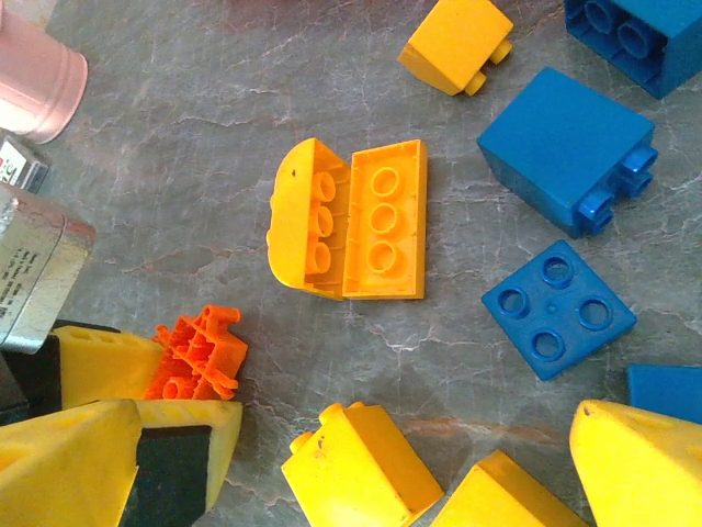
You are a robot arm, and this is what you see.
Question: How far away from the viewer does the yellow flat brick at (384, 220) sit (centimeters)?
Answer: 17.7cm.

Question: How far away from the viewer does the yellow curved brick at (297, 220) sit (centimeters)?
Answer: 17.2cm.

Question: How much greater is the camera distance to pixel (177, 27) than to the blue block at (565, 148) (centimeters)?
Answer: 19.2cm.

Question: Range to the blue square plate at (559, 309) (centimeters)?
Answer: 12.7cm.

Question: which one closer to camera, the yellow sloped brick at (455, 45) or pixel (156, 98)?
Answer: The yellow sloped brick at (455, 45).

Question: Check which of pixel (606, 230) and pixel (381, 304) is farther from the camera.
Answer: Pixel (381, 304).

